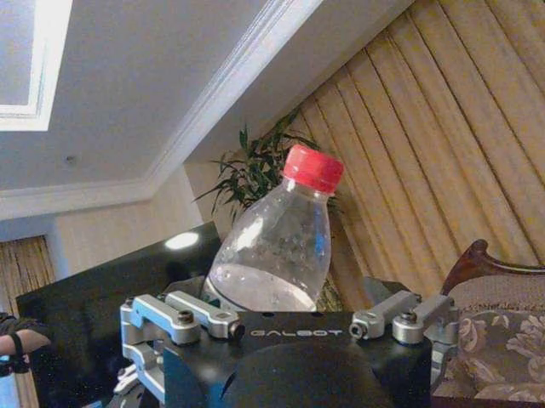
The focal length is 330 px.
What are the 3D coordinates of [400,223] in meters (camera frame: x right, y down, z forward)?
(0.944, 0.122, 2.371)

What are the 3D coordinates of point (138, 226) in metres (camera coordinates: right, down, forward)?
(-1.217, 0.192, 3.106)

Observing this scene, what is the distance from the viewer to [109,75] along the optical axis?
189.4 centimetres

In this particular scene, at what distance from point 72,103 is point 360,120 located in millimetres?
1928

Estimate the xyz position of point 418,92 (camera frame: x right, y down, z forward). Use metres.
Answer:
(0.973, -0.740, 2.144)

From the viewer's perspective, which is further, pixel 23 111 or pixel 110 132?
pixel 110 132

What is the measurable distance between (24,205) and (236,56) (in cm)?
208.1

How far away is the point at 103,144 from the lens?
8.237 ft

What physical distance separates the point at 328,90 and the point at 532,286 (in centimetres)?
190.0

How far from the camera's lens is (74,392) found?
2036 mm

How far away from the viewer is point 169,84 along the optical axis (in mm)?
2194

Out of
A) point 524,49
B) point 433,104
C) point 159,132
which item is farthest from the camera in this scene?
point 159,132

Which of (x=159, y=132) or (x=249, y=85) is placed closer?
(x=249, y=85)

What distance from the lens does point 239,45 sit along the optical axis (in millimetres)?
2092

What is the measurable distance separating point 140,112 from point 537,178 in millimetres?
2467

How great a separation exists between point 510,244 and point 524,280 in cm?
58.5

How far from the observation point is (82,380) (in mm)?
2037

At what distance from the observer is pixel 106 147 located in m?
2.559

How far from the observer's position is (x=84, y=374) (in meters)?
2.048

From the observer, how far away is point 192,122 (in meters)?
2.645

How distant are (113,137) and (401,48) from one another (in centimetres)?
213.0

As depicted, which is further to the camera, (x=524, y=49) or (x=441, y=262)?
(x=441, y=262)

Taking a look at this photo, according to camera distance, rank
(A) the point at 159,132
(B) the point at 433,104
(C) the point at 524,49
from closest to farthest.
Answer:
(C) the point at 524,49 → (B) the point at 433,104 → (A) the point at 159,132
